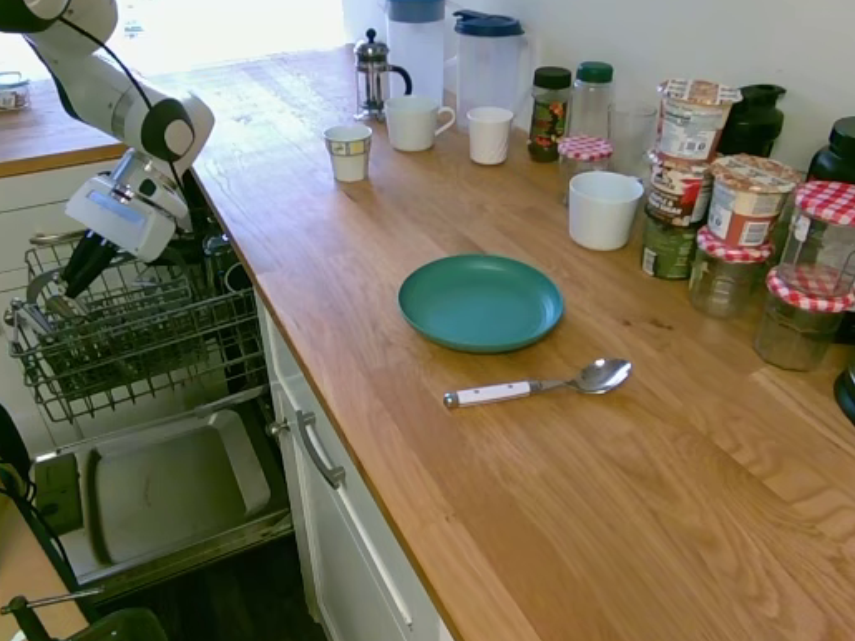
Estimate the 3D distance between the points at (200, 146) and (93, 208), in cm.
18.4
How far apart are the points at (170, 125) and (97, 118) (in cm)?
9.9
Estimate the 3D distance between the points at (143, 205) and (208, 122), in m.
0.171
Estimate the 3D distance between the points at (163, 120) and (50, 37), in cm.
21.8
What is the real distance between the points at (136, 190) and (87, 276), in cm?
15.1
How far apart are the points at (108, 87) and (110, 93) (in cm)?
1.0
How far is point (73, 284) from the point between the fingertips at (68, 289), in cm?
2.0
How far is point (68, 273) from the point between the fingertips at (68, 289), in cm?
2.5
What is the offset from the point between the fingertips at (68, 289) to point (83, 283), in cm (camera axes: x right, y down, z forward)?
2.3, -1.0, -0.2
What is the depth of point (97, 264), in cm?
96.1
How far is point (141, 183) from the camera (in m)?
0.942
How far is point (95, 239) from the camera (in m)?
0.973
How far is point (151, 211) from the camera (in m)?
0.925
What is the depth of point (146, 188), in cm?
93.6
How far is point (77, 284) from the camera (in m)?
0.954
